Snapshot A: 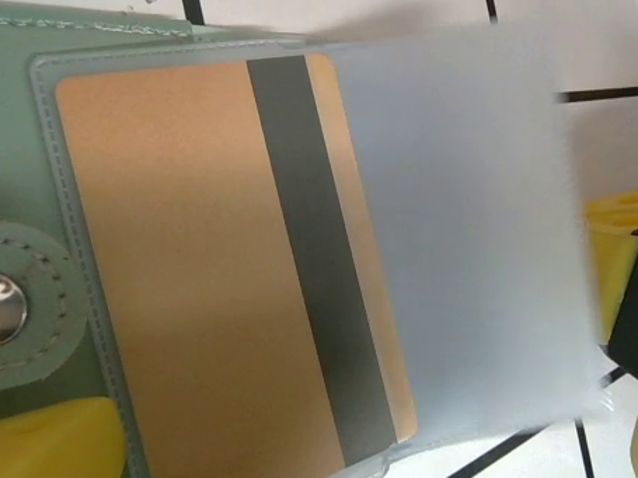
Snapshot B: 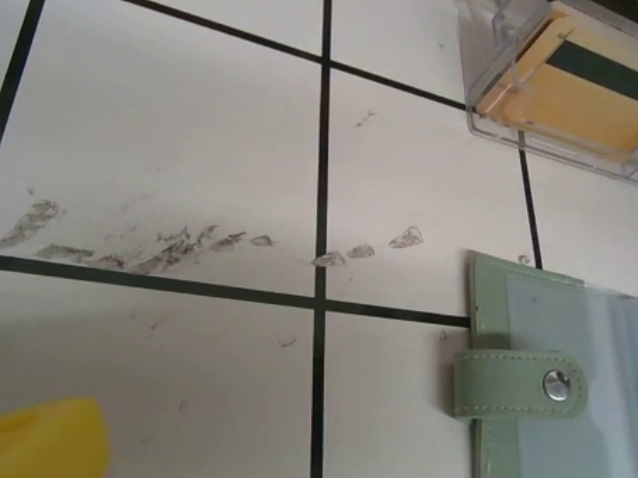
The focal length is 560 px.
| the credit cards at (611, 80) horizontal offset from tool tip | 4.0 inches to the right |
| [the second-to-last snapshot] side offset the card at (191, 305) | 1.4 inches to the left |
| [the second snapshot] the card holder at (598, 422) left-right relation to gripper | right |
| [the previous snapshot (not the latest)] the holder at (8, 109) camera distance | 3.8 inches |
